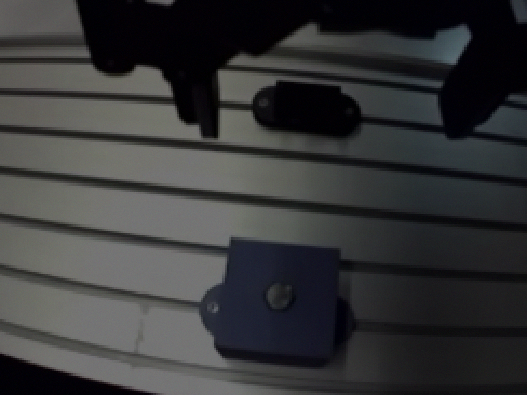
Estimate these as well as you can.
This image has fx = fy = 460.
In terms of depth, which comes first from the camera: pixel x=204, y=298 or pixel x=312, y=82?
The closer one is pixel x=204, y=298.

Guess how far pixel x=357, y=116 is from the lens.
Around 43.1 centimeters.

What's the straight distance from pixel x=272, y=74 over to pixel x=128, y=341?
Best guess: 29.6 centimeters.

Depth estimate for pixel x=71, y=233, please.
About 38.9 centimeters from the camera.

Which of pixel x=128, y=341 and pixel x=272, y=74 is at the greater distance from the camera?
Pixel x=272, y=74 is more distant.

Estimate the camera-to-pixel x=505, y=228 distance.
The depth is 39.1 centimeters.

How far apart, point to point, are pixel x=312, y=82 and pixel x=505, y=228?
Just about 24.1 centimeters.

